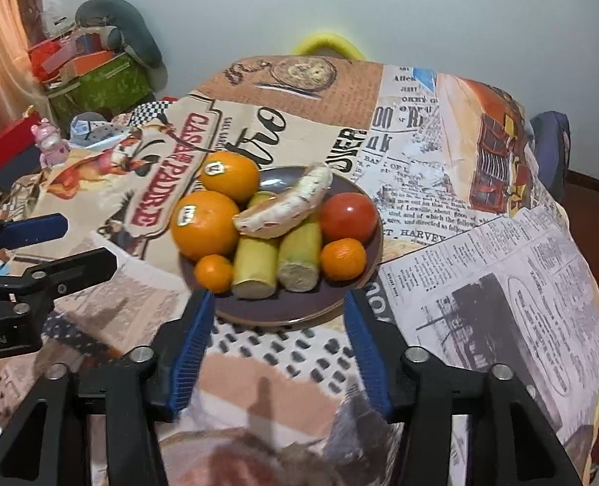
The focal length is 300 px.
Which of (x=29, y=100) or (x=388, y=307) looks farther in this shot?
(x=29, y=100)

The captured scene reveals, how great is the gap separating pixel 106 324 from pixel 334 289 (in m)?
0.212

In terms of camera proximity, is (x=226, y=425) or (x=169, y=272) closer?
(x=226, y=425)

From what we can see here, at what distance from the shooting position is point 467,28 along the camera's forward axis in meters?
0.856

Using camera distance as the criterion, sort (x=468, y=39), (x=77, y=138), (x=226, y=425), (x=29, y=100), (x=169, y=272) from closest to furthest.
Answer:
(x=226, y=425) < (x=169, y=272) < (x=77, y=138) < (x=468, y=39) < (x=29, y=100)

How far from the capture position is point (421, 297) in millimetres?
249

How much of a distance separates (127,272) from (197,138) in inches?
10.05

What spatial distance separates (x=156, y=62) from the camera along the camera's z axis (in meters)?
1.256

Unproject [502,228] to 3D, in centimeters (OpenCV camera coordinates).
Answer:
(22.5, -1.2, 28.1)

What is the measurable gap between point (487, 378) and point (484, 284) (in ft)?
0.696

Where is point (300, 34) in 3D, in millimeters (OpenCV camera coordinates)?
(22, -897, 1083)

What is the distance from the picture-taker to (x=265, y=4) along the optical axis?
1.002 m

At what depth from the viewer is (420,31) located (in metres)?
0.938

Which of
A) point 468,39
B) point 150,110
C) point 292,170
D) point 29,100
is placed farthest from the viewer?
point 29,100

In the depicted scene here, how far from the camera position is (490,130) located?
385mm

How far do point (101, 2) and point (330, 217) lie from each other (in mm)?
1684

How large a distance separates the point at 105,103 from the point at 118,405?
5.126 ft

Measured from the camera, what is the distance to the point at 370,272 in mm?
241

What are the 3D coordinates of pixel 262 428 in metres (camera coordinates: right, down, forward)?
(-0.023, 0.129, 0.179)

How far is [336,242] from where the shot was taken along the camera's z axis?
0.790 feet

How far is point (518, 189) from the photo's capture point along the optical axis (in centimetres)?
33.1

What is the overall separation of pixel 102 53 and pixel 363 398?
1669mm

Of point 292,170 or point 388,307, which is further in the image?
point 292,170
